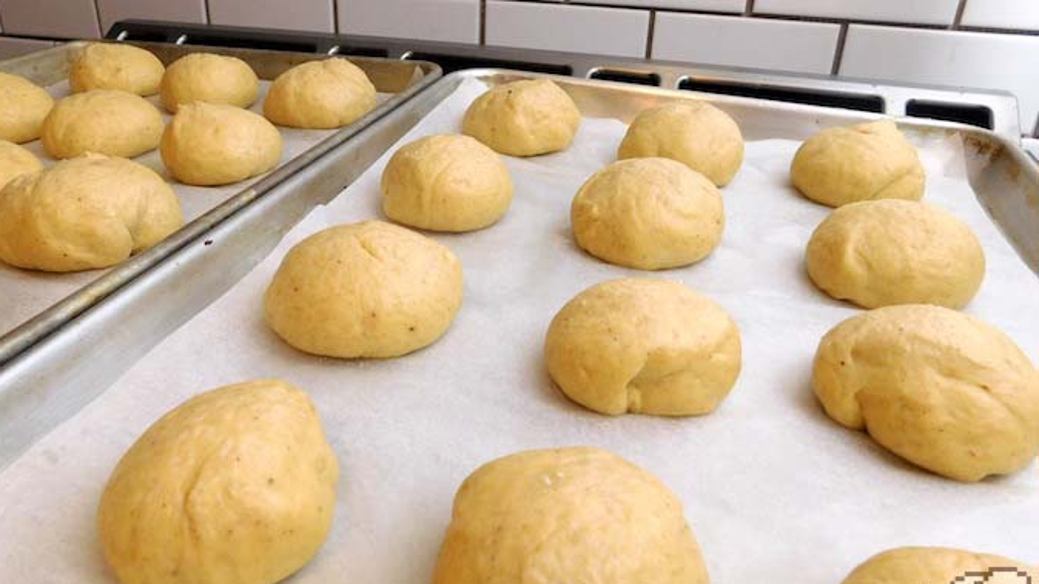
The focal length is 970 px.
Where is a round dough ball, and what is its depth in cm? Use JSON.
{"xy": [222, 496], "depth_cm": 28.2}
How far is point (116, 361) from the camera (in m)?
0.359
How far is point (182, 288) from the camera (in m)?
0.392
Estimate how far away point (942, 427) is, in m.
0.319
